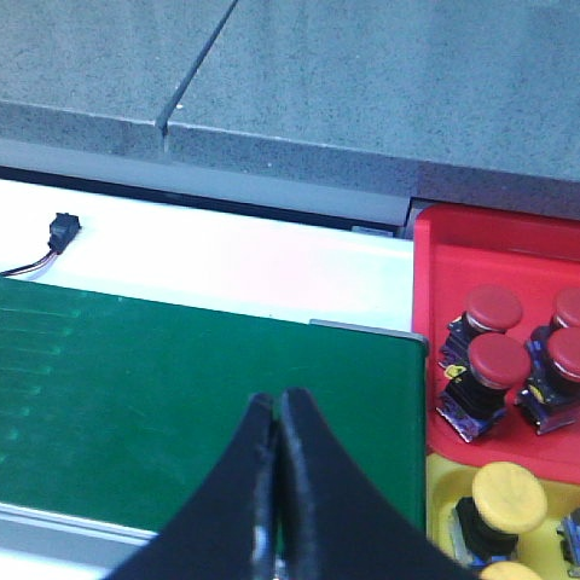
Say someone nudges the red tray near (468, 247) straight away from the middle of the picture. Would it slide right or left?
right
Compared with panning left, does panning the camera right carry less or more chance of the red tray near (468, 247) blocking the middle of the view?
more
